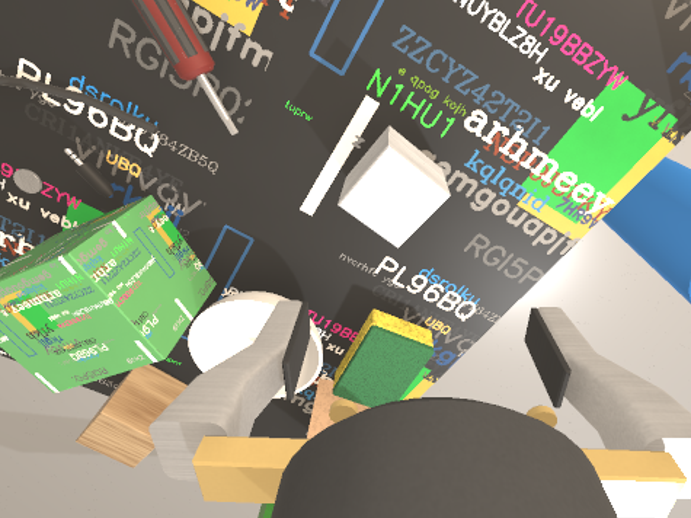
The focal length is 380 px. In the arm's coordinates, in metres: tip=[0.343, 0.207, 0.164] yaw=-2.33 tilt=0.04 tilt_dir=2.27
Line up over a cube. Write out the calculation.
Cube: at (393, 188)
Going straight down, the gripper lands at: (406, 181)
Error right in the picture ~ -0.007 m
Error up in the picture ~ -0.004 m
Picture right, in the arm's axes = (cos(yaw), sin(yaw)) = (cos(-2.33), sin(-2.33)) = (-0.688, -0.725)
Picture up, in the arm's axes = (-sin(yaw), cos(yaw)) = (0.725, -0.688)
Move = error right * picture right + error up * picture up = -0.007 * (-0.688, -0.725) + (-0.004) * (0.725, -0.688) = (0.002, 0.008) m
Target = tip + move = (0.343, 0.207) + (0.002, 0.008) = (0.345, 0.215) m
Length of the move = sqrt(0.002**2 + 0.008**2) = 0.008 m
Lined up before the move (within 0.02 m)? 0.008 < 0.02, so yes
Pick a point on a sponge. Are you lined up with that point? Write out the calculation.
Sponge: at (383, 360)
Going straight down, the gripper lands at: (406, 181)
Error right in the picture ~ -0.012 m
Error up in the picture ~ -0.172 m
Picture right, in the arm's axes = (cos(yaw), sin(yaw)) = (cos(-2.33), sin(-2.33)) = (-0.688, -0.725)
Picture up, in the arm's axes = (-sin(yaw), cos(yaw)) = (0.725, -0.688)
Move = error right * picture right + error up * picture up = -0.012 * (-0.688, -0.725) + (-0.172) * (0.725, -0.688) = (-0.116, 0.127) m
Target = tip + move = (0.343, 0.207) + (-0.116, 0.127) = (0.227, 0.334) m
Length of the move = sqrt((-0.116)**2 + 0.127**2) = 0.172 m
Lined up (within 0.02 m)? 0.172 >= 0.02, so no
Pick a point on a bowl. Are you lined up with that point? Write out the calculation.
Bowl: at (242, 331)
Going straight down, the gripper lands at: (406, 181)
Error right in the picture ~ -0.139 m
Error up in the picture ~ -0.165 m
Picture right, in the arm's axes = (cos(yaw), sin(yaw)) = (cos(-2.33), sin(-2.33)) = (-0.688, -0.725)
Picture up, in the arm's axes = (-sin(yaw), cos(yaw)) = (0.725, -0.688)
Move = error right * picture right + error up * picture up = -0.139 * (-0.688, -0.725) + (-0.165) * (0.725, -0.688) = (-0.024, 0.214) m
Target = tip + move = (0.343, 0.207) + (-0.024, 0.214) = (0.319, 0.421) m
Length of the move = sqrt((-0.024)**2 + 0.214**2) = 0.215 m
Lined up (within 0.02 m)? 0.215 >= 0.02, so no
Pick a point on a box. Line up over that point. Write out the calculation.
Box: at (95, 297)
Going straight down, the gripper lands at: (406, 181)
Error right in the picture ~ -0.185 m
Error up in the picture ~ -0.065 m
Picture right, in the arm's axes = (cos(yaw), sin(yaw)) = (cos(-2.33), sin(-2.33)) = (-0.688, -0.725)
Picture up, in the arm's axes = (-sin(yaw), cos(yaw)) = (0.725, -0.688)
Move = error right * picture right + error up * picture up = -0.185 * (-0.688, -0.725) + (-0.065) * (0.725, -0.688) = (0.080, 0.179) m
Target = tip + move = (0.343, 0.207) + (0.080, 0.179) = (0.423, 0.386) m
Length of the move = sqrt(0.080**2 + 0.179**2) = 0.196 m
Lined up before the move (within 0.02 m)? 0.196 >= 0.02, so no
